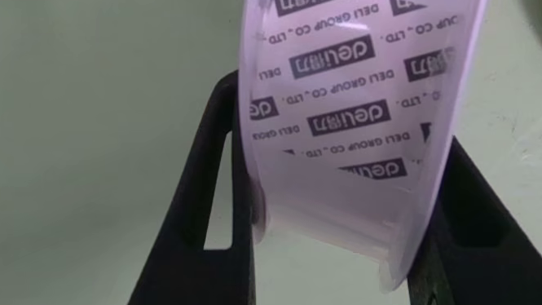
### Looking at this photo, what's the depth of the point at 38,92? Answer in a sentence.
Relative to the camera, the point at 38,92 sits at a depth of 20 cm.

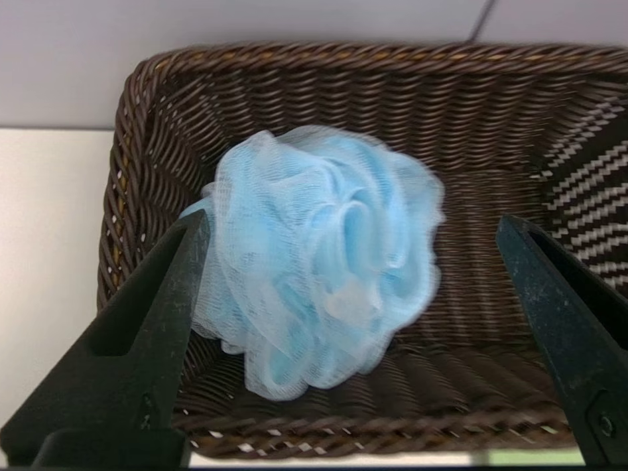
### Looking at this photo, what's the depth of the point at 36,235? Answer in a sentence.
Relative to the camera, the point at 36,235 sits at a depth of 31 cm.

